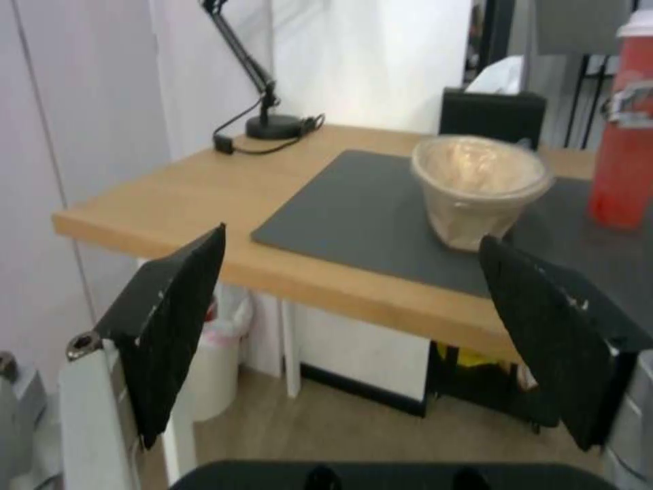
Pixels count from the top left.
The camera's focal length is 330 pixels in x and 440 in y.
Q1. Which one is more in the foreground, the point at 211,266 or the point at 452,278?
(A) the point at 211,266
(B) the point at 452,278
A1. A

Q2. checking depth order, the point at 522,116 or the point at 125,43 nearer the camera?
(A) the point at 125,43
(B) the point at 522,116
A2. B

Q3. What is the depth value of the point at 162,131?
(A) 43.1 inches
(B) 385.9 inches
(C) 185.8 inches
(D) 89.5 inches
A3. A

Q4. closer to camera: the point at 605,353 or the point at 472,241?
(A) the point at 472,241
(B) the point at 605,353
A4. B

